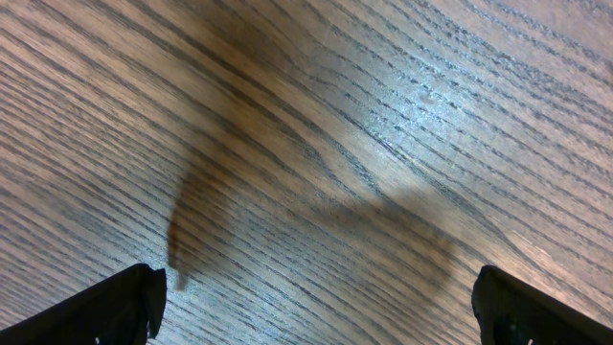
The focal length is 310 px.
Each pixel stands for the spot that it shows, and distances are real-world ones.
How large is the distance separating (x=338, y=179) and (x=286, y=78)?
0.034 metres

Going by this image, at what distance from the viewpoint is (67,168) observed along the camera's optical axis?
3.77 inches

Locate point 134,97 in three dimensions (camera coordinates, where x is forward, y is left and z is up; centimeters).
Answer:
(9.0, 5.1, 2.2)

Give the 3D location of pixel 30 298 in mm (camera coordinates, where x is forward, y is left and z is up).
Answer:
(107, 96, -43)

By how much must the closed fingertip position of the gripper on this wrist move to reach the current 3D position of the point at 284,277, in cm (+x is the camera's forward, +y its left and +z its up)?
(0.9, 0.7, -0.1)

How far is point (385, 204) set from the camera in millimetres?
98

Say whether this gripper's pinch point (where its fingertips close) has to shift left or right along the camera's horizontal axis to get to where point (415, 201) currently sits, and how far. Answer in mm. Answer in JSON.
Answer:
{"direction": "right", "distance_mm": 35}

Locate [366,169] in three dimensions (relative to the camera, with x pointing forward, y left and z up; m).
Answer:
(0.095, -0.018, 0.001)

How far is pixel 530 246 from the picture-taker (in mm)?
102

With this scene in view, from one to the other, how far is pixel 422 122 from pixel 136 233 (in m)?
0.097

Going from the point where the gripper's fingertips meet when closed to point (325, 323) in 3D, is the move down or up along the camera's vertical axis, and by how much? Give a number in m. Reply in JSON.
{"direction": "down", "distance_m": 0.019}

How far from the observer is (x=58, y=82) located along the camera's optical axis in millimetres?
89

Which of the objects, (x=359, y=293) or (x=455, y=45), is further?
(x=359, y=293)

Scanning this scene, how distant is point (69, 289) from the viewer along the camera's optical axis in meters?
0.106

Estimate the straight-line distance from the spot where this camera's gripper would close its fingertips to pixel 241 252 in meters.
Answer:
0.023

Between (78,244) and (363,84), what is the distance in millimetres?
105

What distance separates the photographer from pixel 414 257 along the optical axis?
0.336 feet

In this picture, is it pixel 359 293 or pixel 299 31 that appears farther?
pixel 359 293

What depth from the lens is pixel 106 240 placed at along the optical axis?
10.1 cm

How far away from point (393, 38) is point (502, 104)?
0.123 ft

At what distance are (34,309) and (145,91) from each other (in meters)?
0.088

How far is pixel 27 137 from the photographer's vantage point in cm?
9.3

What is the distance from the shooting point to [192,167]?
0.312 ft

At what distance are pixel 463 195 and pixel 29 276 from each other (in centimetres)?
14.6
